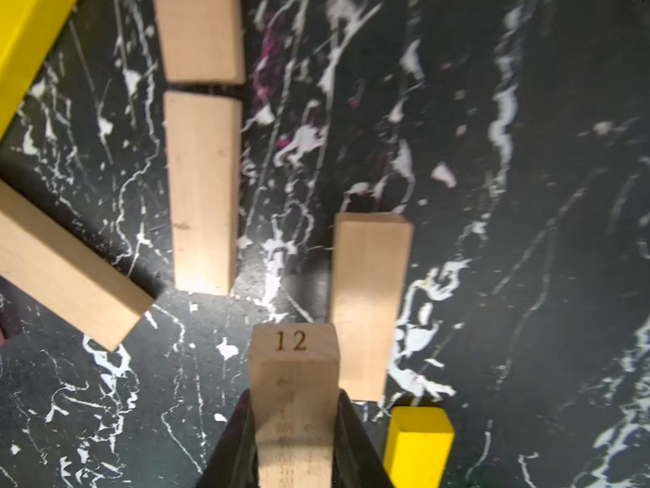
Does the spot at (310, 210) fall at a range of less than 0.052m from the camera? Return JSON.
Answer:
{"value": false}
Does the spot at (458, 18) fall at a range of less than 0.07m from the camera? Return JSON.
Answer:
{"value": false}
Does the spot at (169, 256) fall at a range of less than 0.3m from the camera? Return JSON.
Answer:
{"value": true}
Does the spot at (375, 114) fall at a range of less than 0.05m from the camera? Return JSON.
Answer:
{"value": false}
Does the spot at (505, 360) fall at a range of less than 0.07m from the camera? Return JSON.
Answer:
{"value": false}
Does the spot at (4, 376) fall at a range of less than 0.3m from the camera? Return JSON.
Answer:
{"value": true}
